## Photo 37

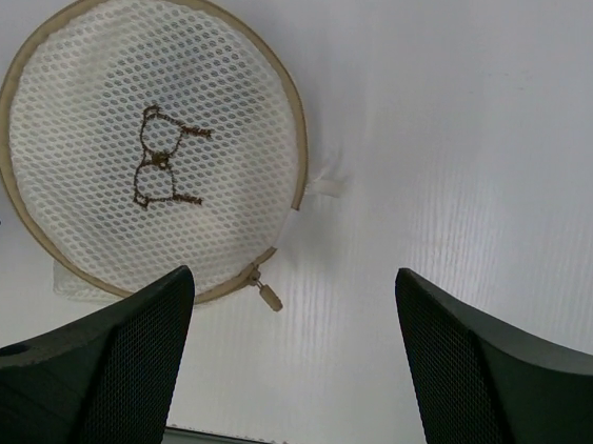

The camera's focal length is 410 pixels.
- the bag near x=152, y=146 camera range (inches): 8.7
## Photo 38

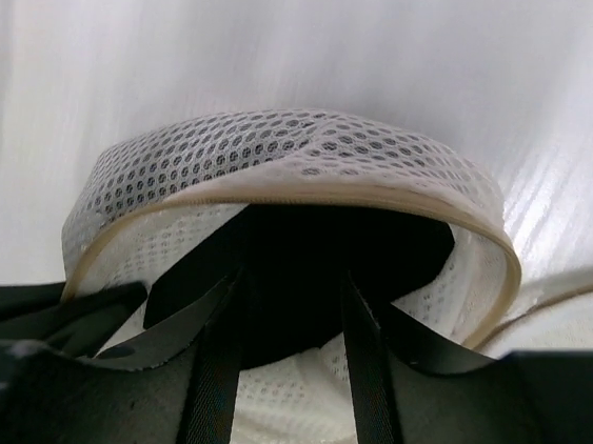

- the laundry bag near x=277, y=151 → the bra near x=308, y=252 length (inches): 2.2
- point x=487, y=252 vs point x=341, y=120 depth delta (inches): 1.1
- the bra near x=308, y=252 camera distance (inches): 6.6
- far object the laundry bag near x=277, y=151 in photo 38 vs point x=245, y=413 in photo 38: point x=245, y=413 in photo 38
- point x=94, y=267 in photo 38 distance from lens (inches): 5.6
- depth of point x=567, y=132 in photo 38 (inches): 6.1
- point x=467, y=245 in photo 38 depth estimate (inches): 6.3
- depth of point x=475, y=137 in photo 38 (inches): 6.5
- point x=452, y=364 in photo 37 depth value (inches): 3.7
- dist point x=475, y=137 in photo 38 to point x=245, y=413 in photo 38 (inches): 6.3
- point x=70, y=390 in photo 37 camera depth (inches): 2.8
